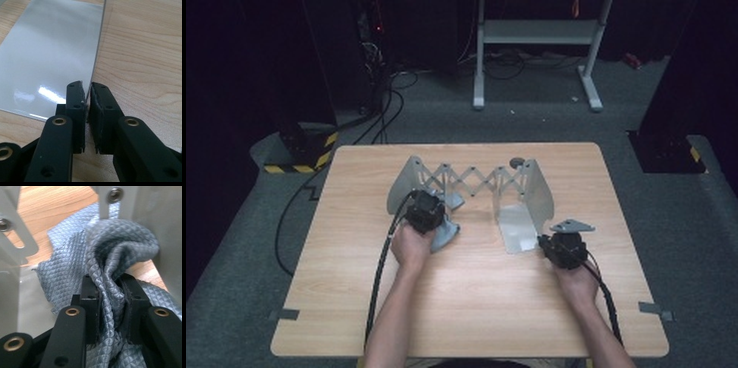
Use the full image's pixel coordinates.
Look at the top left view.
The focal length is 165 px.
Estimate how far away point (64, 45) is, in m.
0.145
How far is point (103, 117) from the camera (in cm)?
7.2
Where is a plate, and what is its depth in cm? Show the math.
Location: (41, 57)
Edge pixels: (0, 45), (93, 68)
Size in pixels = √((93 - 0)² + (68 - 45)²) = 96 px
Actual size ≈ 8.4 cm
Depth = focal length · actual size / size in pixels = 165 · 8.4 / 96 = 14.4 cm
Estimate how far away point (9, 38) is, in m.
0.151
